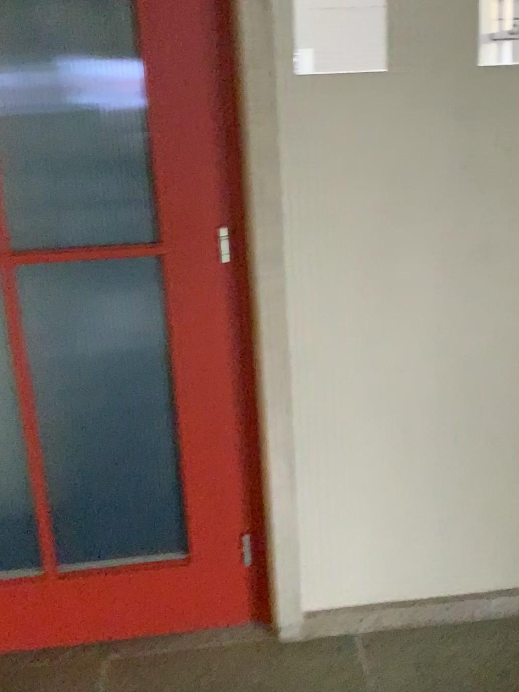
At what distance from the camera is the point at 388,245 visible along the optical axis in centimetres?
198

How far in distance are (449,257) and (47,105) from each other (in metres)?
1.04

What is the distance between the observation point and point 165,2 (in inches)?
72.1

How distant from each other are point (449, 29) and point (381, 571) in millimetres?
1429

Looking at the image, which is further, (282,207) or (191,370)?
(191,370)

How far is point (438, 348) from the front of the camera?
6.79 ft

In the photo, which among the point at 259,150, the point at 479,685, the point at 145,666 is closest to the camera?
the point at 259,150

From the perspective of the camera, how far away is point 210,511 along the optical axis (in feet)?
7.28

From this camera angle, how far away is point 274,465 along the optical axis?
2108 millimetres

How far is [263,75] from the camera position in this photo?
5.96 feet

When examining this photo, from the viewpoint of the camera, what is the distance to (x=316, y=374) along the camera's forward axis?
6.79ft

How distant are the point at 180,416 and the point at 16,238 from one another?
0.61m

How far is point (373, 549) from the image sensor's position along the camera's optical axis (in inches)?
87.6

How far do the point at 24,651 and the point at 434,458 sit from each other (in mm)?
1248

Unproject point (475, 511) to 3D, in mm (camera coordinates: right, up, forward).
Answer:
(598, -456, 2217)

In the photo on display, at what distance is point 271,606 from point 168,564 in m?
0.31

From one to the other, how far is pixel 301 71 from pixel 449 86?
0.36 m

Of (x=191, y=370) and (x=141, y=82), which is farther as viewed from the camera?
(x=191, y=370)

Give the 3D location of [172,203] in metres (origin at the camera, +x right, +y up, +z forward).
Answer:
(-0.21, 0.35, 1.97)

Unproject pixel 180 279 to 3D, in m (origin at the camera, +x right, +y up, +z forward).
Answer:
(-0.20, 0.17, 2.02)

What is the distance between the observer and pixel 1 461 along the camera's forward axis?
300cm

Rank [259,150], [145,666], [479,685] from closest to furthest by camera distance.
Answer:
[259,150] → [479,685] → [145,666]
